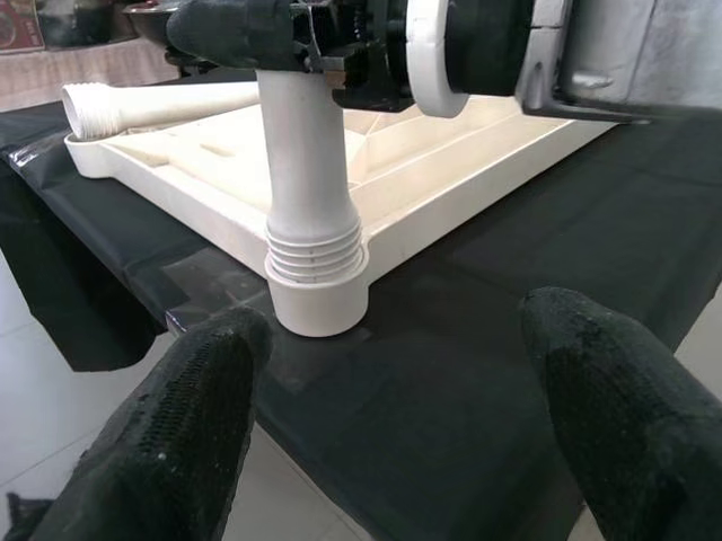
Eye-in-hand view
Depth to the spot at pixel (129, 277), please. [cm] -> 32.5
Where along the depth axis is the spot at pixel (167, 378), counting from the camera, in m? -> 0.070
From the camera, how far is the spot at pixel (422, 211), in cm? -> 29.4
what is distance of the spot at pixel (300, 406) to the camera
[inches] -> 8.9
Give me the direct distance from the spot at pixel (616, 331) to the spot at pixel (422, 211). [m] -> 0.224
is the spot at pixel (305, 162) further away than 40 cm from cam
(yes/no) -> No
